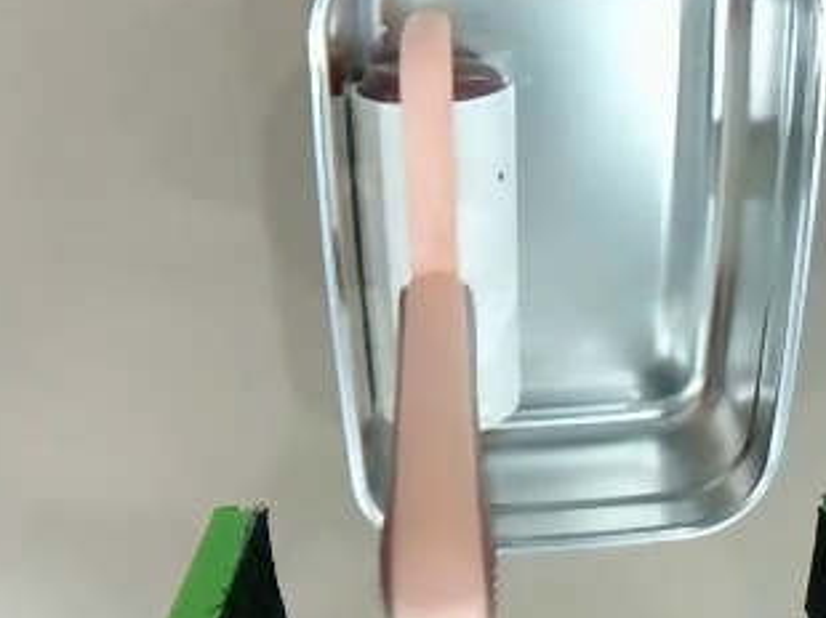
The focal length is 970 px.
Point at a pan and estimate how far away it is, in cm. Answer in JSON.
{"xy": [774, 217], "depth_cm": 26.9}
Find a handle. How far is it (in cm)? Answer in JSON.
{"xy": [432, 456], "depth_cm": 16.7}
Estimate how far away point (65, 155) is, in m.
0.283
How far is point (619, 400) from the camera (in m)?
0.331
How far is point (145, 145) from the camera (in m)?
0.284
